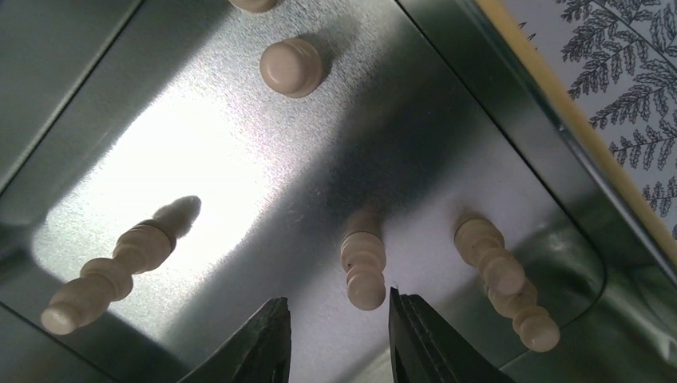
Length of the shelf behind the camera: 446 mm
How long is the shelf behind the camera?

The shelf behind the camera is 446 mm long.

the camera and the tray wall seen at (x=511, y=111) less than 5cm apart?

No.

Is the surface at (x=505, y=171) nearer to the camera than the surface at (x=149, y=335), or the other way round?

The surface at (x=505, y=171).

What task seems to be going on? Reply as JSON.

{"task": "picking up a small tan piece from a metal tray"}

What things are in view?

Several tan, rounded peg-like pieces in a grey metal tray, black gripper fingers, and a surface with a dark fern-like leaf pattern.

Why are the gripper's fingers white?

They're not white; they're black.

